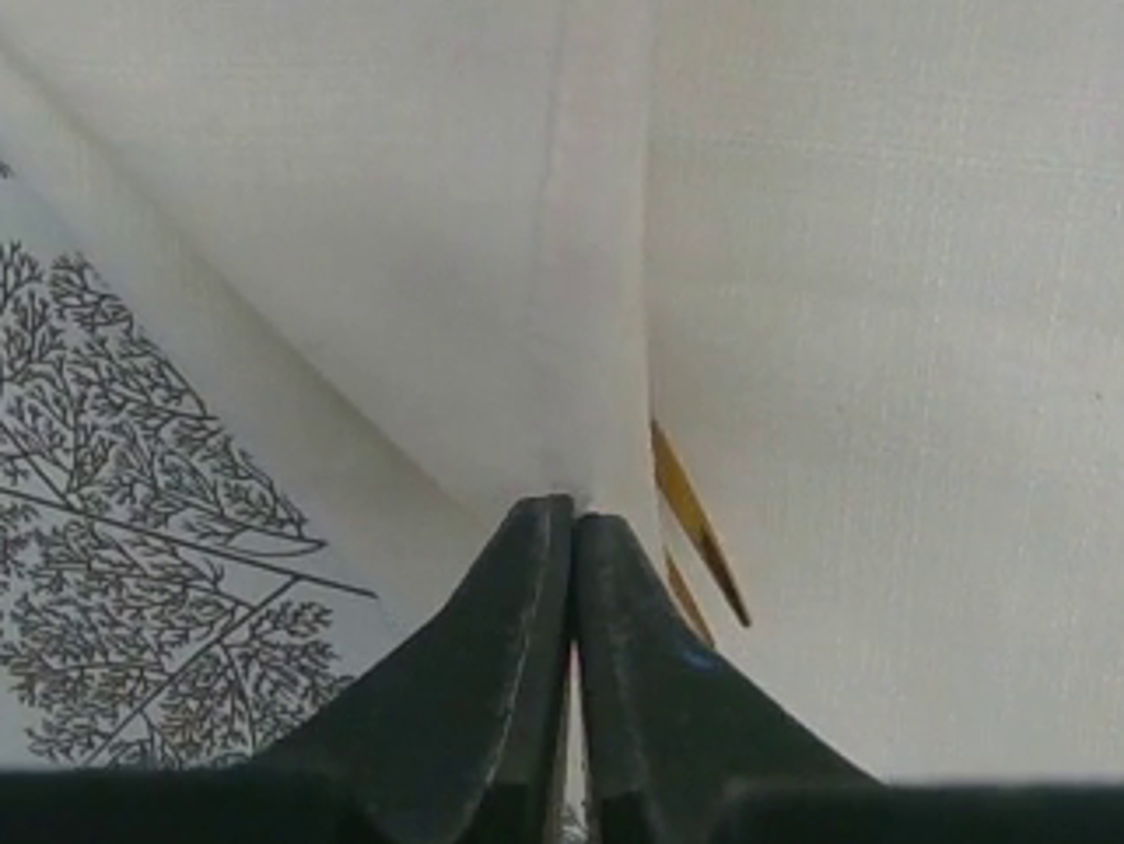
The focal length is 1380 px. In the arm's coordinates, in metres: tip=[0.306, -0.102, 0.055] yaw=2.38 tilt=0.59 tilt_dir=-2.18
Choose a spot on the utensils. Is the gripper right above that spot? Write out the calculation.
Utensils: at (681, 481)
Spot straight below the gripper: (600, 444)
Error right in the picture ≈ 0.010 m
Error up in the picture ≈ -0.007 m
Picture right, in the arm's axes = (cos(yaw), sin(yaw)) = (cos(2.38), sin(2.38)) = (-0.724, 0.690)
Picture up, in the arm's axes = (-sin(yaw), cos(yaw)) = (-0.690, -0.724)
Move = error right × picture right + error up × picture up = 0.010 × (-0.724, 0.690) + (-0.007) × (-0.690, -0.724) = (-0.002, 0.012) m
New position = tip + move = (0.306, -0.102) + (-0.002, 0.012) = (0.304, -0.090) m
Length of the move = √((-0.002)² + 0.012²) = 0.012 m
Lined up (within 0.02 m)? 0.012 < 0.02, so yes
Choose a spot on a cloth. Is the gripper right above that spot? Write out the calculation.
Cloth: at (1069, 50)
Spot straight below the gripper: (600, 444)
Error right in the picture ≈ 0.054 m
Error up in the picture ≈ 0.050 m
Picture right, in the arm's axes = (cos(yaw), sin(yaw)) = (cos(2.38), sin(2.38)) = (-0.724, 0.690)
Picture up, in the arm's axes = (-sin(yaw), cos(yaw)) = (-0.690, -0.724)
Move = error right × picture right + error up × picture up = 0.054 × (-0.724, 0.690) + 0.050 × (-0.690, -0.724) = (-0.074, 0.001) m
New position = tip + move = (0.306, -0.102) + (-0.074, 0.001) = (0.232, -0.101) m
Length of the move = √((-0.074)² + 0.001²) = 0.074 m
Lined up (within 0.02 m)? 0.074 ≥ 0.02, so no
